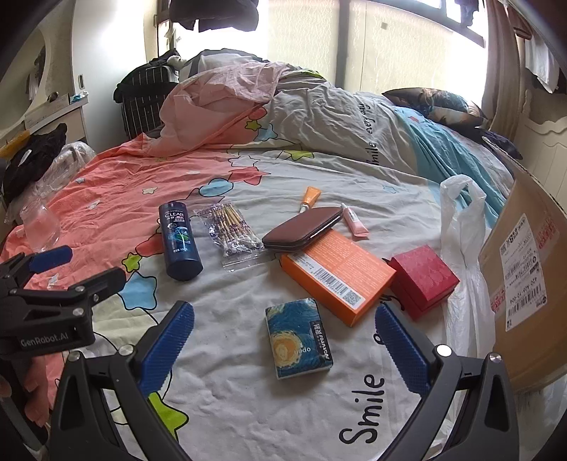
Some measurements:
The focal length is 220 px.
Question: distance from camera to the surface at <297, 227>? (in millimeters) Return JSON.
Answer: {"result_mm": 253}

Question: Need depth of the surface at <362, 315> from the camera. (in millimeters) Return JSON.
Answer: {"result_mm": 194}

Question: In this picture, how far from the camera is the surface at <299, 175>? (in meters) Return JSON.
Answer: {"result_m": 0.405}

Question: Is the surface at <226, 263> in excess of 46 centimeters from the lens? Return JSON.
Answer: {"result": false}

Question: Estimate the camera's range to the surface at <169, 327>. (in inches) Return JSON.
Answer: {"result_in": 3.2}

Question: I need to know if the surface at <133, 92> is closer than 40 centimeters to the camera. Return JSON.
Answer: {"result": false}

